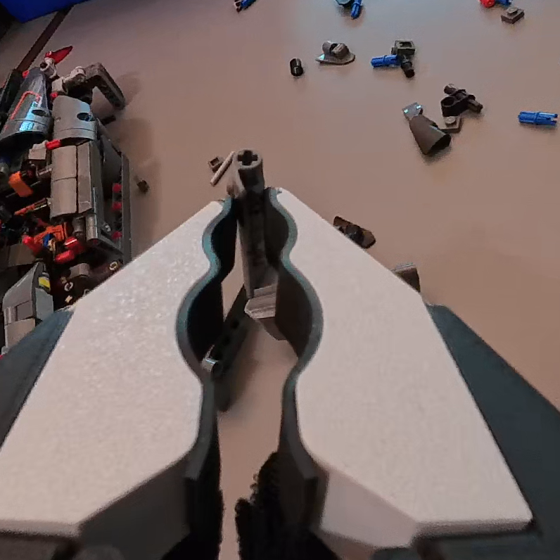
spatial distance the spot at pixel (323, 93) to the spot at pixel (509, 106) (millimeters):
103
farthest of the spot at pixel (323, 93) and the spot at pixel (509, 106):
spot at pixel (323, 93)
range the spot at pixel (122, 450) to the spot at pixel (280, 179) (millimeters):
242
closer: the spot at pixel (122, 450) or the spot at pixel (144, 100):
spot at pixel (122, 450)
the spot at pixel (280, 179) depth estimate (millimeters):
300
sensor-to-spot at pixel (426, 110) distance (millimeters):
286
depth reading for the spot at pixel (551, 252) (millimeters):
223
direct distance the spot at pixel (144, 100)–the spot at pixel (426, 110) (millimeters):
206
